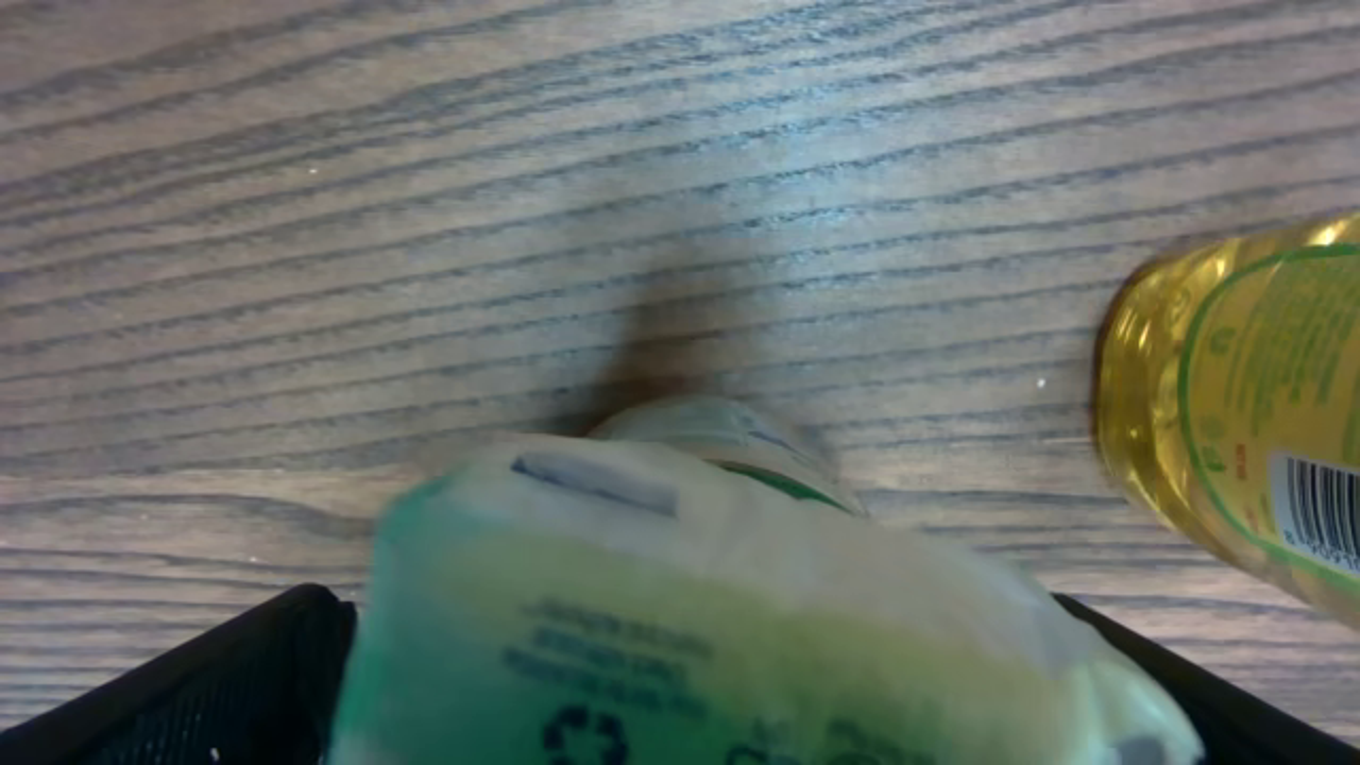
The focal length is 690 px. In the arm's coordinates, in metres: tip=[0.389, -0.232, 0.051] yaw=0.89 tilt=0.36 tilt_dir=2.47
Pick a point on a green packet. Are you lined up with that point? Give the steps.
Green packet: pixel (634, 613)
Where the gripper would land: (679, 512)
Offset right in the picture ≈ -0.003 m
Offset up in the picture ≈ 0.020 m (as if seen from straight overhead; perspective puts the point's pixel below the landing spot)
Picture right, in the arm's axes = (cos(yaw), sin(yaw)) = (cos(0.89), sin(0.89)) = (0.629, 0.777)
Picture up, in the arm's axes = (-sin(yaw), cos(yaw)) = (-0.777, 0.629)
Move = offset right · picture right + offset up · picture up = -0.003 · (0.629, 0.777) + 0.020 · (-0.777, 0.629) = (-0.017, 0.010) m
New position = tip + move = (0.389, -0.232) + (-0.017, 0.010) = (0.372, -0.222) m
Length of the move = √((-0.017)² + 0.010²) = 0.01972 m
Lined up (within 0.02 m)? 0.01972 < 0.02, so yes
